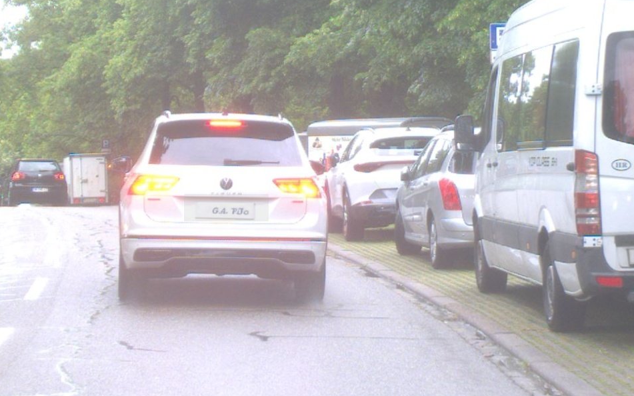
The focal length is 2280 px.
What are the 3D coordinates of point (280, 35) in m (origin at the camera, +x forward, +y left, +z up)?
(62.53, 1.00, 4.41)

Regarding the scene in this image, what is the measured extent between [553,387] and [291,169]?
5413mm

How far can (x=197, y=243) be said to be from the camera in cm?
1880

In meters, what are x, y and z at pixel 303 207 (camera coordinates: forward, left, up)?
(18.91, 0.12, -0.08)

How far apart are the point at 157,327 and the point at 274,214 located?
5.84 ft

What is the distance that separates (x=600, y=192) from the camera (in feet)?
49.9

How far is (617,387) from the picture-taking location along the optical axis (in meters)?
13.5

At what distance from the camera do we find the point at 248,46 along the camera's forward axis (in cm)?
6485

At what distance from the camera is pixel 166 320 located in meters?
18.5

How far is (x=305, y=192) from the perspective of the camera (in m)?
18.9

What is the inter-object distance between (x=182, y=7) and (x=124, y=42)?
703 centimetres

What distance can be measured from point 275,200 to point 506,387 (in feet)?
17.8

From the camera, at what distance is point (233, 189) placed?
18847mm

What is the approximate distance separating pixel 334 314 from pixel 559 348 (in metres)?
3.35

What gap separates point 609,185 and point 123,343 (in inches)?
142

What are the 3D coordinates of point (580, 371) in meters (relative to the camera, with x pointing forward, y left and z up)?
(14.58, -1.68, -1.10)

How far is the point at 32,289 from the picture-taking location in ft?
71.8

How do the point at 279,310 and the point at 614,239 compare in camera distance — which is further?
the point at 279,310

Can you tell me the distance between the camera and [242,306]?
61.7ft
